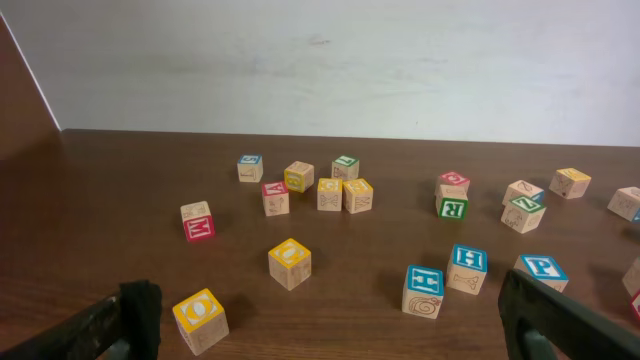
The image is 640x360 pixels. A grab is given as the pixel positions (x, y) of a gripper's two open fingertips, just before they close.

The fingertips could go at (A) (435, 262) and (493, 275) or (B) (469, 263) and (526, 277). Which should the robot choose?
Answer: A

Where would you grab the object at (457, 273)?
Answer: [[436, 267], [492, 283]]

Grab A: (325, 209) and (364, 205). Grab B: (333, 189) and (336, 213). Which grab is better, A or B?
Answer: B

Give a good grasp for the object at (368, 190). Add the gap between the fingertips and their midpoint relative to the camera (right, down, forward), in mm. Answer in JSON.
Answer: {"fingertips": [[308, 202], [377, 200]], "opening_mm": 89, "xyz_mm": [30, 27, 423]}

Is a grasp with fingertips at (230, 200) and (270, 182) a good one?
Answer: No

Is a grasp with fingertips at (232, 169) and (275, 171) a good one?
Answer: Yes

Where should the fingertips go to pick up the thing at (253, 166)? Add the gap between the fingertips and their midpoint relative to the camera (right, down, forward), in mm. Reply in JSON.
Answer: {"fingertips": [[234, 173], [268, 174]], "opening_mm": 52, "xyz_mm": [-102, -10, 484]}

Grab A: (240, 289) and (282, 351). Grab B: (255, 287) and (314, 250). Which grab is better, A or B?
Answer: B

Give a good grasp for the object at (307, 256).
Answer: [[267, 293], [318, 256]]

